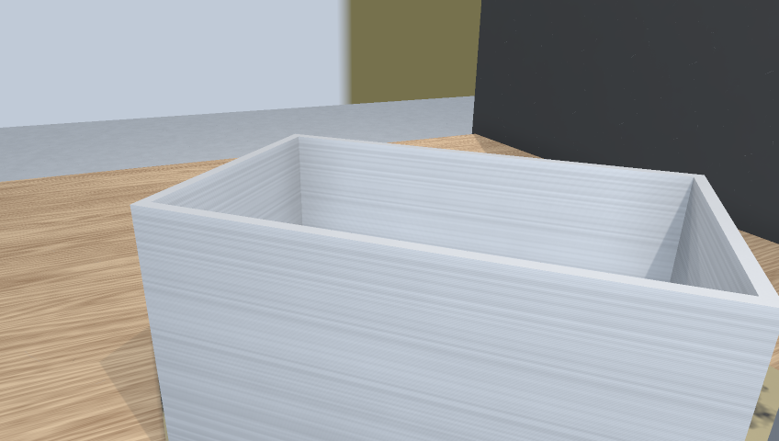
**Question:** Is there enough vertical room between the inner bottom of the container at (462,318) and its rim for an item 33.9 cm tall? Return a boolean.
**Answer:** false

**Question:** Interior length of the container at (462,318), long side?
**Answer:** 24.8 cm

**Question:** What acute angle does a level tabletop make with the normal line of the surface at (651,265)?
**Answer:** 0°

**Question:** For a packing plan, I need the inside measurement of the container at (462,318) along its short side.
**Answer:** 14.6 cm

